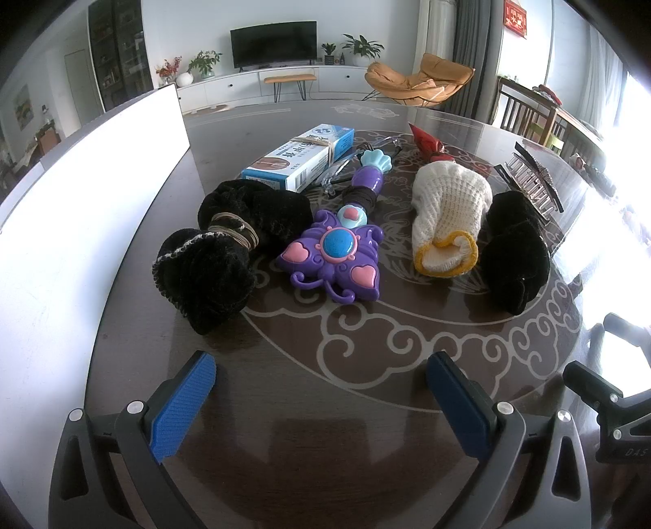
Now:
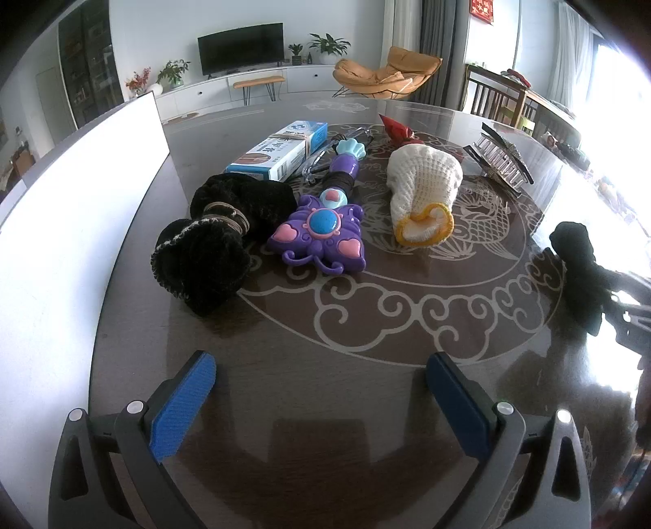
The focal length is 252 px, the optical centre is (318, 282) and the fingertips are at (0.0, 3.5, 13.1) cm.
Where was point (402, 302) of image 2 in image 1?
[413, 339]
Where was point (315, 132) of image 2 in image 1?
[340, 138]
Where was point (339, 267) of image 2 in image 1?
[350, 296]
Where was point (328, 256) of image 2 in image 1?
[339, 281]
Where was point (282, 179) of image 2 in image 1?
[300, 188]
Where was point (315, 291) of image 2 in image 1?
[322, 318]
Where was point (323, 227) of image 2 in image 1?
[337, 249]
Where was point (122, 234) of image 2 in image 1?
[131, 231]
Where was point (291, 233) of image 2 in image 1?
[302, 253]
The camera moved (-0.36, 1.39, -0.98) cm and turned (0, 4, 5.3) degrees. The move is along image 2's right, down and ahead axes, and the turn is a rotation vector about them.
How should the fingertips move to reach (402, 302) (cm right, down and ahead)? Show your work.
Same point in image 1: (413, 339)
Lens distortion: small
Corrected for the turn = (413, 339) rotated by (0, -4, -5.3) degrees = (398, 330)
Disparity in y = 330 − 302 = 28 px
Pixels from centre = 330 − 282 = 48 px
Depth = (focal length × move down − pixels from centre × move ahead) ÷ disparity = (252 × 1.39 − 48 × (-0.98)) ÷ 28 = (350.28 − (-47.04)) ÷ 28 = 397.32 ÷ 28 = 14.2 cm
Right of the camera ≈ 4.9 cm
Down from the camera ≈ 1.2 cm
Offset = (right, down, depth) − fingertips = (4.9, 1.2, 14.2) − (0.0, 3.5, 13.1) = (4.9, -2.3, 1.1) cm
Between the fingers? no
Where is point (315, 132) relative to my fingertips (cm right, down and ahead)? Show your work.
Same point in image 1: (340, 138)
Lens distortion: too large to triangulate
Depth by eye ≈ 22.5 cm
Right of the camera ≈ -0.3 cm
Down from the camera ≈ -15.5 cm
Offset = (right, down, depth) − fingertips = (-0.3, -15.5, 22.5) − (0.0, 3.5, 13.1) = (-0.3, -19.0, 9.4) cm
Between the fingers? no
